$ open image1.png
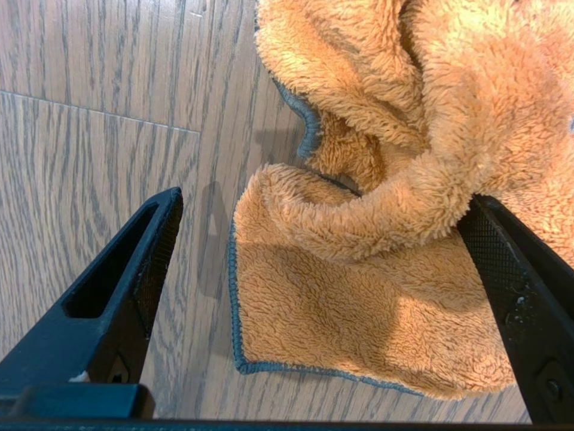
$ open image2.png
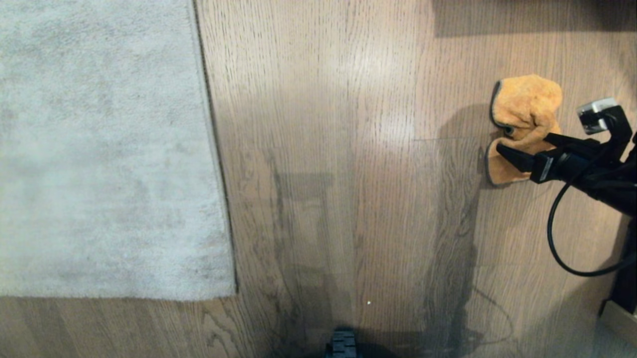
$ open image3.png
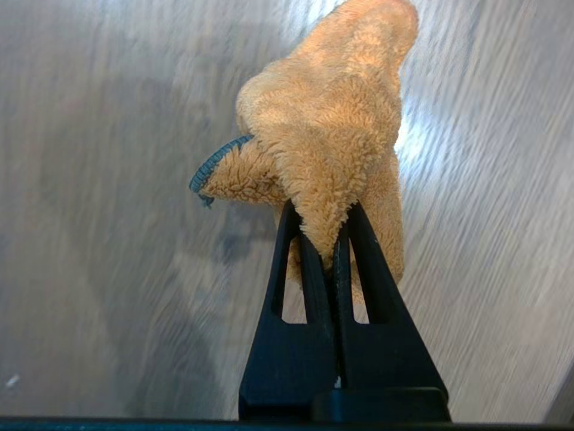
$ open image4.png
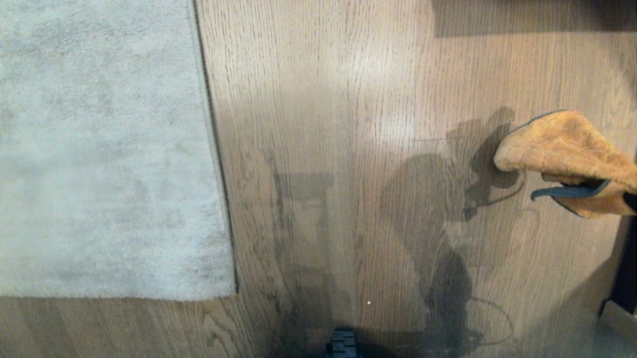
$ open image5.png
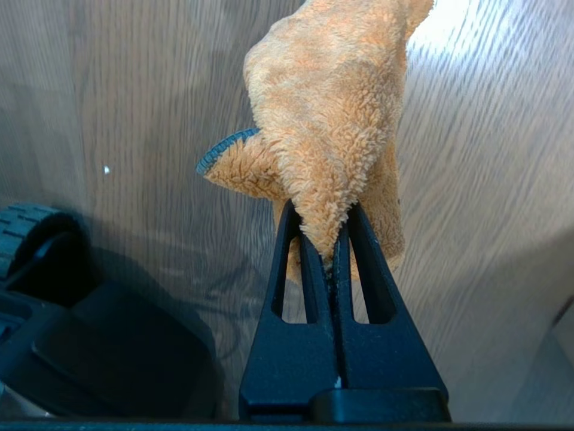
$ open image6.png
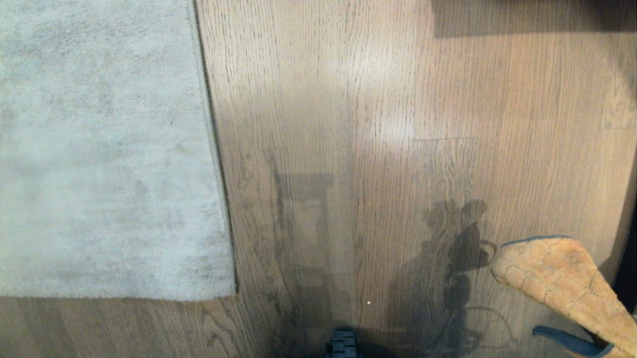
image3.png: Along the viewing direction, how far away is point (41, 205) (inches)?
14.7 in
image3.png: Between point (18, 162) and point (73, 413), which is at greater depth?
point (73, 413)
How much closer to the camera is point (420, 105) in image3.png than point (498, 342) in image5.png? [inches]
7.0 in
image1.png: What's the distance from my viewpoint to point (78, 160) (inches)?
7.1 in
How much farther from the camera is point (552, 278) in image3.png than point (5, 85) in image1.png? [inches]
7.8 in
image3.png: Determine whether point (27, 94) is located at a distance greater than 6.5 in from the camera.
yes
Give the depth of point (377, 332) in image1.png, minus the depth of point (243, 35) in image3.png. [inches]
-7.0 in
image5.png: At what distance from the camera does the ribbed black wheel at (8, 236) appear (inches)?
15.8 in
